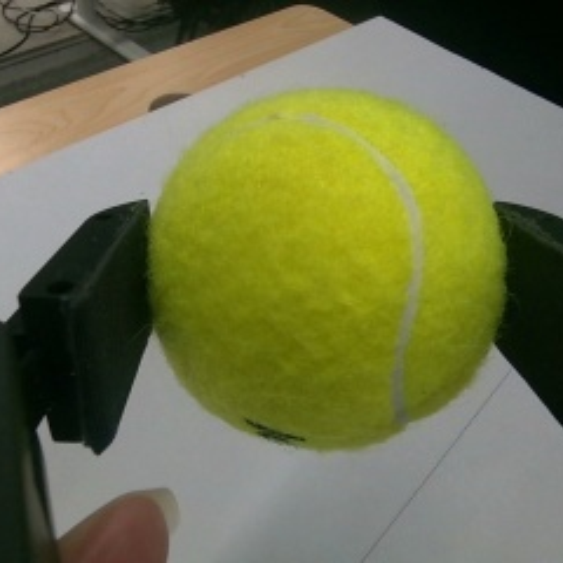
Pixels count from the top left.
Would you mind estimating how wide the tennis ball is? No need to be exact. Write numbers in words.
Sixty-five millimetres

